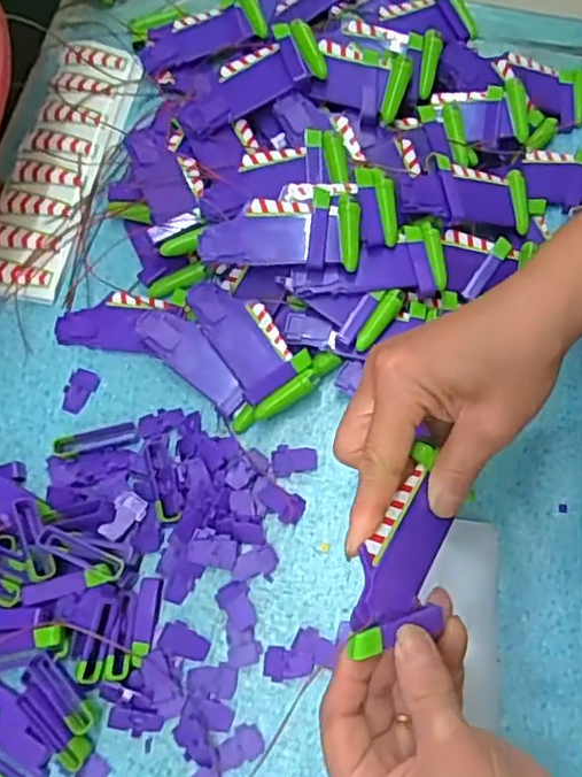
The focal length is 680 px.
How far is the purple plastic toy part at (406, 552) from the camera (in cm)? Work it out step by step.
Edge pixels: (419, 441), (392, 648)
Actual size ≈ 9.4 cm
Size in pixels = sqrt((419 - 392)^2 + (648 - 441)^2) = 209 px
Depth = focal length * actual size / size in pixels = 680 * 9.4 / 209 = 30.6 cm
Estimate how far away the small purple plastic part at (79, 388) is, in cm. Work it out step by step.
Edge pixels: (92, 371), (64, 410)
Actual size ≈ 2.9 cm
Size in pixels = sqrt((92 - 64)^2 + (410 - 371)^2) = 48 px
Depth = focal length * actual size / size in pixels = 680 * 2.9 / 48 = 41.1 cm
